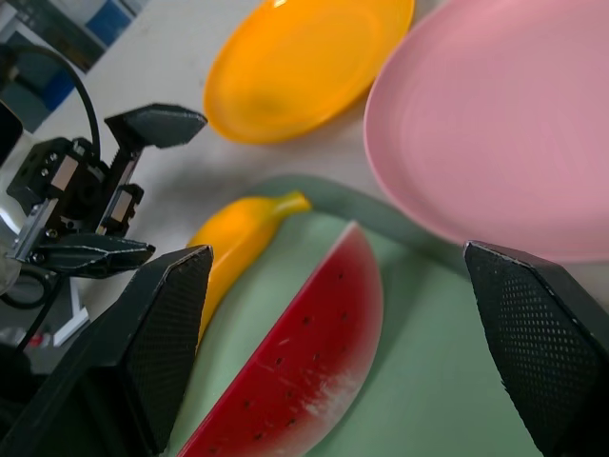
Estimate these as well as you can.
1. Tell me the distance from the viewpoint to point [210, 354]. Reply in plain English.
It's 0.234 meters away.
2. From where this photo was taken, how far away is point [474, 243]? Reply in plain English.
0.099 meters or so.
3. What's the straight distance from point [191, 271] over to point [489, 329]? Reply in plain English.
Around 0.072 meters, point to point.
4. the depth at point [400, 371]? Reply in plain English.
The camera is 0.181 meters from point [400, 371].
5. Check if point [71, 262] is closer to camera than point [248, 133]. Yes or no?
yes
